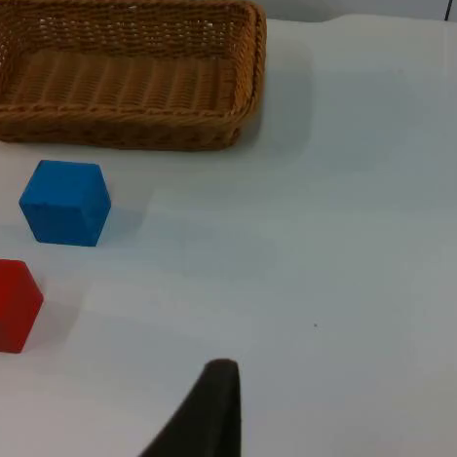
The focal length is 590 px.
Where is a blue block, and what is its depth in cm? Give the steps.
Position in the image: (64, 201)
Edges: (21, 199), (109, 206)
Apparent span = √((109 − 21)² + (206 − 199)²) = 88 px
Real span ≈ 7.4 cm
Distance = focal length × real span ÷ apparent span = 590 × 7.4 ÷ 88 = 49.6 cm
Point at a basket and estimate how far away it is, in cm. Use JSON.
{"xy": [118, 72], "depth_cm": 63.2}
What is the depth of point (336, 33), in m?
0.71
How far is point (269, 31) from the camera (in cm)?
71.0
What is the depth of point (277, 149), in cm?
57.3
